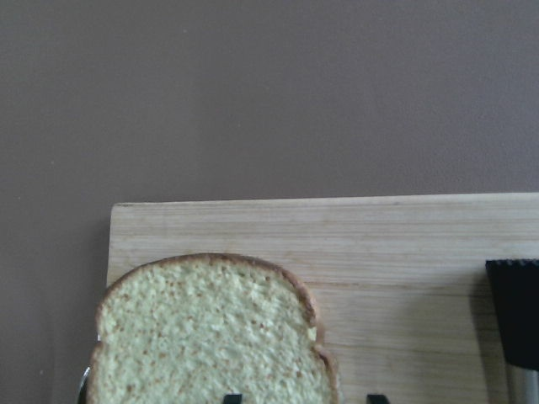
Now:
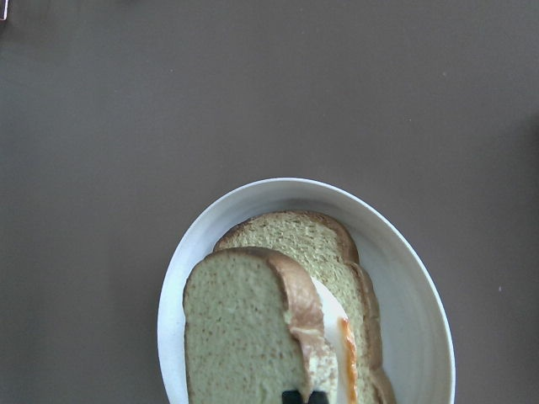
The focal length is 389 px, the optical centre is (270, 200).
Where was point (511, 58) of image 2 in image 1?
[101, 162]
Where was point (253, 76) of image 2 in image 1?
out of view
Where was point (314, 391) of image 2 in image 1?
out of view
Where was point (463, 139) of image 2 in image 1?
[53, 225]
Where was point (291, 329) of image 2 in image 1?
moved
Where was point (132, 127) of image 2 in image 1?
out of view
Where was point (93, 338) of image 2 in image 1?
out of view
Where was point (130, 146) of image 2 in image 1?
out of view
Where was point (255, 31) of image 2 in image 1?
out of view
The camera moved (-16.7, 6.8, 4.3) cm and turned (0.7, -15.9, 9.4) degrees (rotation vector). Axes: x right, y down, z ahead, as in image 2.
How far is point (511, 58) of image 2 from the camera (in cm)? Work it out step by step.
Same point in image 1: (101, 162)
Lens distortion: small
Corrected for the turn = (101, 162) rotated by (-0.7, 15.9, -9.4) degrees = (215, 187)
Disparity in x = 215 - 511 = -296 px
Pixels from centre = 215 - 270 = -55 px
Depth = (focal length * move right - pixels from centre * move ahead) / disparity = (389 * (-16.7) - (-55) * 4.3) / (-296) = (-6496.3 - (-236.5)) / (-296) = -6259.8 / (-296) = 21.1 cm
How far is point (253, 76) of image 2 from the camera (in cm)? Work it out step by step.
Same point in image 1: out of view, so can't triangulate
Depth: about 30.0 cm
